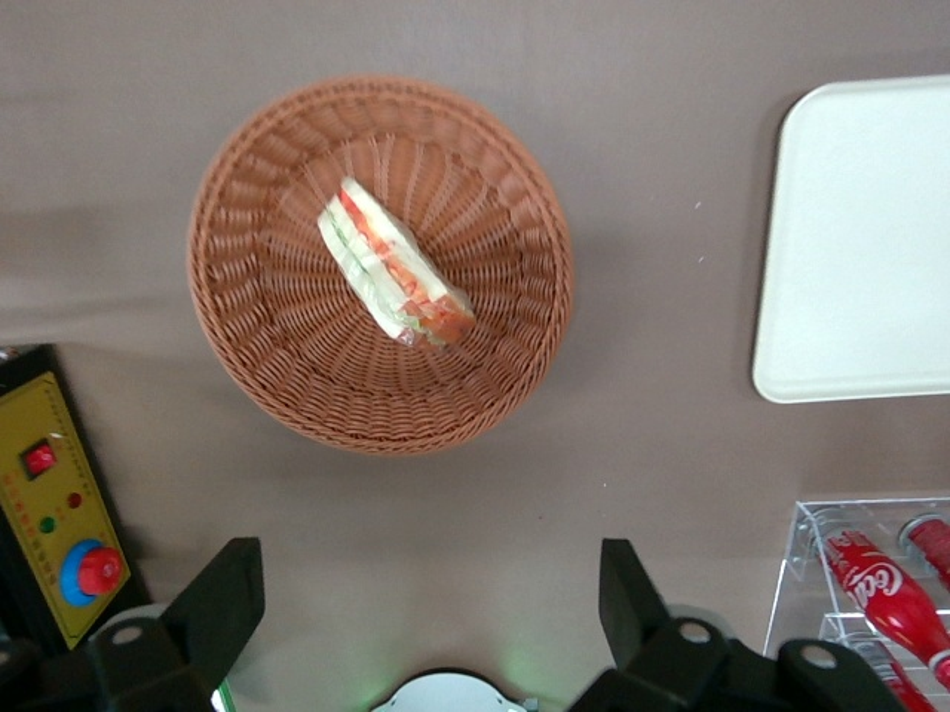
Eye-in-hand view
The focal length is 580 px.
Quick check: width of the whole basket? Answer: Approximately 28.9 cm.
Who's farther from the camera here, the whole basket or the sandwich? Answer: The whole basket is deeper.
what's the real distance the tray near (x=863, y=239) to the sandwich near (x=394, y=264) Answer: roughly 39.0 cm
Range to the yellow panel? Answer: Close to 49.3 cm.
